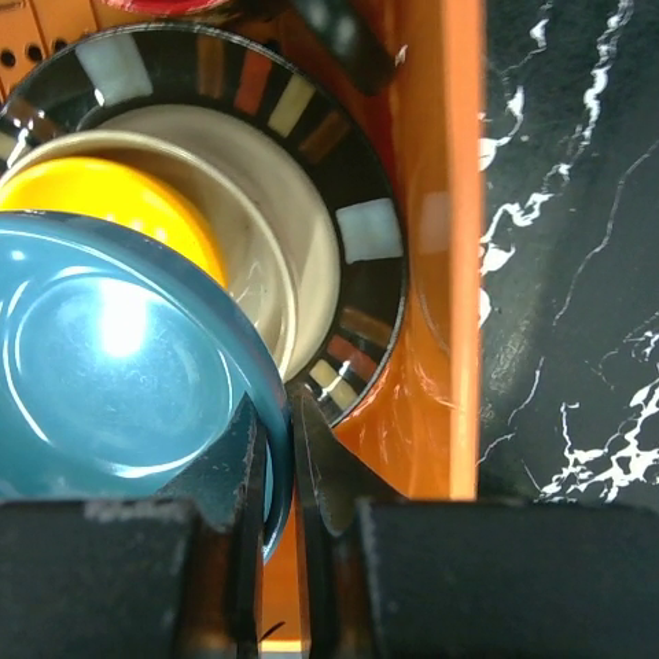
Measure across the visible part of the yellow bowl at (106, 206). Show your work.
Real size ≈ 7.7 cm
Edges: (21, 174), (211, 238)
Apparent size = √((211 - 21)² + (238 - 174)²) = 200 px
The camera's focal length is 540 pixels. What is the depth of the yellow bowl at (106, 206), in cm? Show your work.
Depth = focal length × real size / apparent size = 540 × 7.7 / 200 = 20.8 cm
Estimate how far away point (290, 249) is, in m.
0.265
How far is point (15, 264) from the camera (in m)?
0.138
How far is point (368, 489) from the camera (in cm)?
8.2
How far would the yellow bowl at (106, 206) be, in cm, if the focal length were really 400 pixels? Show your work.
Depth = focal length × real size / apparent size = 400 × 7.7 / 200 = 15.4 cm
